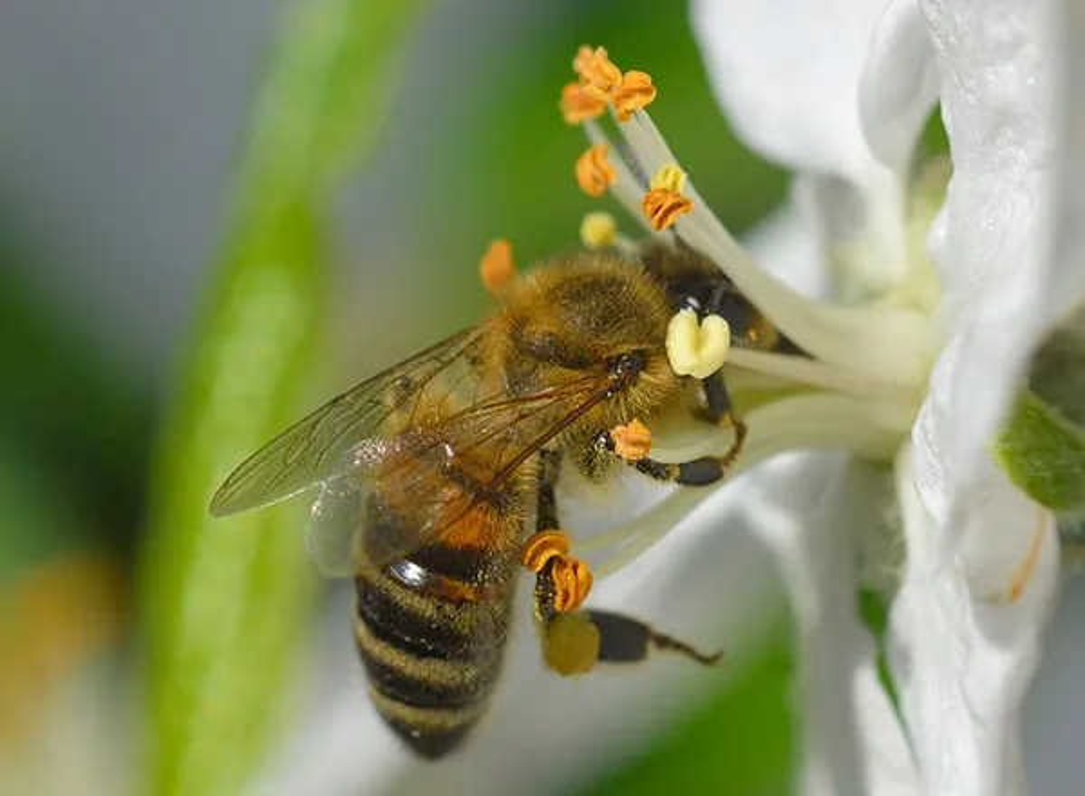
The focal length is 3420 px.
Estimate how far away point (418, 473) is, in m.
0.076
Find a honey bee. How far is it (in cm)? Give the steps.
Pixel: (492, 478)
Endpoints: (357, 646), (688, 250)
Size in the image = sqrt((688 - 357)^2 + (646 - 250)^2) = 516 px
Physical size: about 1.2 cm
Distance from the camera = focal length * physical size / size in the image = 3420 * 1.2 / 516 = 8.0 cm
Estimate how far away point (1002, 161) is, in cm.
6.8
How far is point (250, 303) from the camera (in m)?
0.094
